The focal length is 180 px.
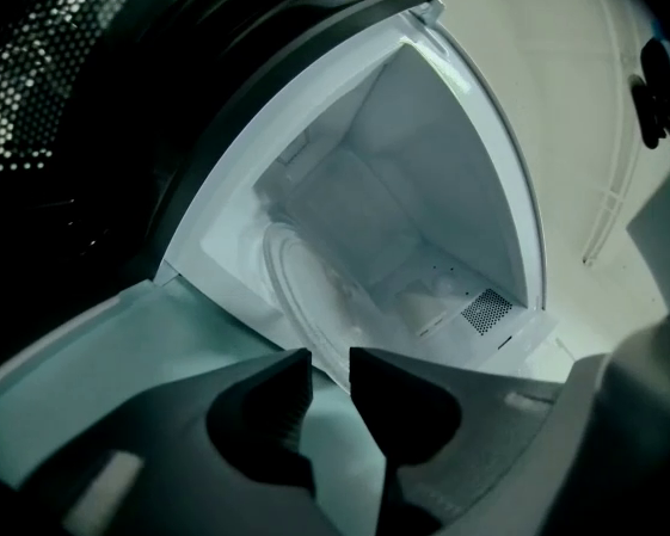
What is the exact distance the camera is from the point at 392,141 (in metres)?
0.192

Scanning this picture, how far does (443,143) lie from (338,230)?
0.838 ft

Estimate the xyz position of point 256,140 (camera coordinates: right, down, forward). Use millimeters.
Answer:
(-39, -64, 75)

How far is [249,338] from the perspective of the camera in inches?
5.01

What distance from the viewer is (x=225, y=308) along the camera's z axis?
123 millimetres

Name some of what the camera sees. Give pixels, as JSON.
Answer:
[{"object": "turntable plate", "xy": [296, 291]}]

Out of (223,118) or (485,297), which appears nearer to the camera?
(223,118)

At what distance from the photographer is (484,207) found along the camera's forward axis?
0.133m

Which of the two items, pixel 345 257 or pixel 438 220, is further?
pixel 345 257

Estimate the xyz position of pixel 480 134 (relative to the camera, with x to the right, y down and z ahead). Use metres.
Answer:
(0.093, -0.083, 0.081)

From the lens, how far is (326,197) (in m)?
0.329

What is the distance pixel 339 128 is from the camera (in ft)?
0.736

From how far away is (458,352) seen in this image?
0.648 feet

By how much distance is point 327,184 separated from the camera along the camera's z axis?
0.317 metres

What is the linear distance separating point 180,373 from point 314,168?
33.2 centimetres

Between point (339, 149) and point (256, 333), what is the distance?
0.315m

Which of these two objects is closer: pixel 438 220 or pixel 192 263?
pixel 192 263

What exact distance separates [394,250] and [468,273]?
0.543 ft
